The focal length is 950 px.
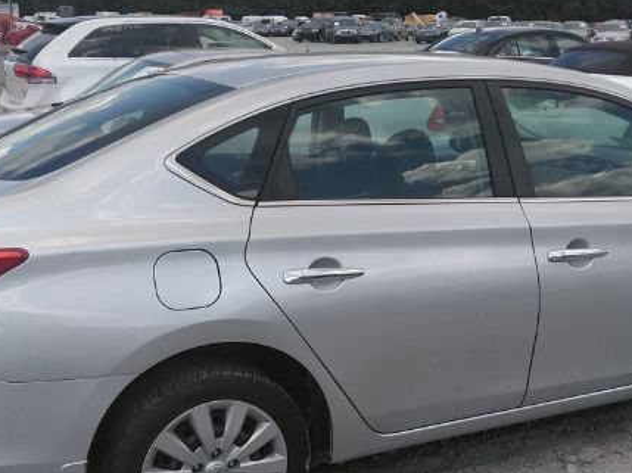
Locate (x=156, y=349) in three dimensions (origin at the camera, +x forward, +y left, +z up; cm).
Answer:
(289, 48, -34)

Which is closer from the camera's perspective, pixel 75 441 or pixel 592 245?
pixel 75 441

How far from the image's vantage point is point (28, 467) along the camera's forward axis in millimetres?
2862

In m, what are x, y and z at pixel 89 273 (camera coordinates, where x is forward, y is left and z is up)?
(2.86, 0.68, -0.11)

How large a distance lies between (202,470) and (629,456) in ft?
6.40

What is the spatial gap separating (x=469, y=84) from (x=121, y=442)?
1.85 m

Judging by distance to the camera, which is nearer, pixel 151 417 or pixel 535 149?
pixel 151 417

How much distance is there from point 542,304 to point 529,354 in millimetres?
198

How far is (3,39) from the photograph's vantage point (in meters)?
47.8

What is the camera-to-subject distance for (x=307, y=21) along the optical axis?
198 ft

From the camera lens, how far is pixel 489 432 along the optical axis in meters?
4.22

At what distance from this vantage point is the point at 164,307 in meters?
2.90

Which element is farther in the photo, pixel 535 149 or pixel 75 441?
pixel 535 149

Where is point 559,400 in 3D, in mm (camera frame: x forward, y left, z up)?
(3718, -962, -647)

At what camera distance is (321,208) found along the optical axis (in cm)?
324

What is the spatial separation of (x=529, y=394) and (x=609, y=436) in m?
0.78

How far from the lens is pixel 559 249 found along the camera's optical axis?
3.59m

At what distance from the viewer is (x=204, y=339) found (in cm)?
296

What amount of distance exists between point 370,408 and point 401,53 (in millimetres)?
1571

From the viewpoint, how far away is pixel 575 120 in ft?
12.6

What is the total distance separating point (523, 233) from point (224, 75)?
128 centimetres
